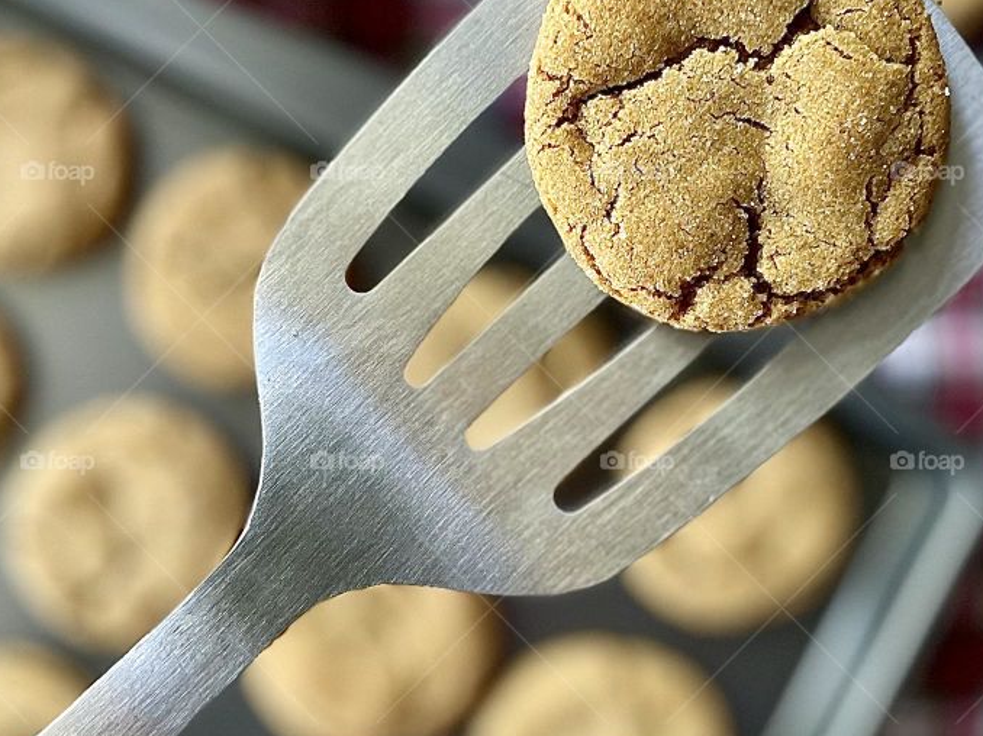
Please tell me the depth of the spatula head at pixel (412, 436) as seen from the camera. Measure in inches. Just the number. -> 13.7
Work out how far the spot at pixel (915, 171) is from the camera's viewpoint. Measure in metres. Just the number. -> 0.342
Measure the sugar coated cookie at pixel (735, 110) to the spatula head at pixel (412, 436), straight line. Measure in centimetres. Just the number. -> 6.9
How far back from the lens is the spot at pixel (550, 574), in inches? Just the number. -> 13.7
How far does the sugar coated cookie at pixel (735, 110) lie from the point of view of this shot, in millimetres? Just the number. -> 338
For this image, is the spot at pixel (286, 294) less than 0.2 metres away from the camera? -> No
